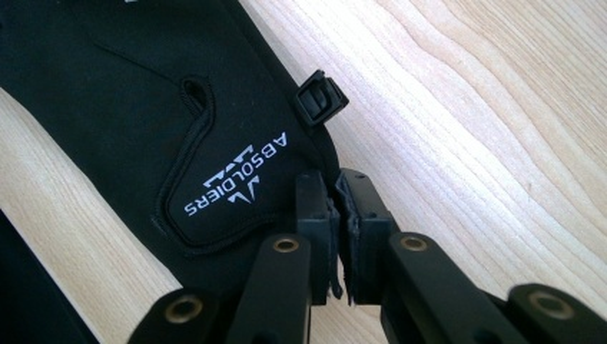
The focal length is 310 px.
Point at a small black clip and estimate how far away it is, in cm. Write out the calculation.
Location: (321, 101)
Edges: (302, 117), (335, 84)
Apparent size = sqrt((335 - 302)**2 + (117 - 84)**2) = 47 px
True size ~ 1.4 cm
Depth = focal length * true size / apparent size = 310 * 1.4 / 47 = 9.2 cm
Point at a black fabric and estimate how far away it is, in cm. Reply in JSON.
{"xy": [156, 89], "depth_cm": 11.0}
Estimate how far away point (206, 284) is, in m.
0.11
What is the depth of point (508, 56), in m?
0.17
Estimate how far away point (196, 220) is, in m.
0.10
